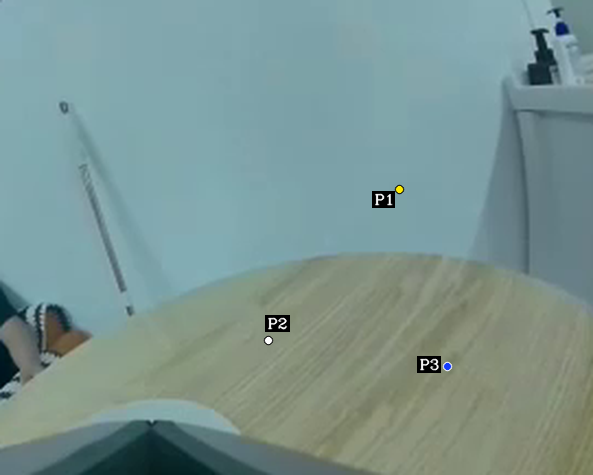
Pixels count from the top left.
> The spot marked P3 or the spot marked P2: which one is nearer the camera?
The spot marked P3
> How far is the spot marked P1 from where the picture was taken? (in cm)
Around 79.4 centimetres
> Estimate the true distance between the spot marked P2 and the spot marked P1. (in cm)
Around 59.1 centimetres
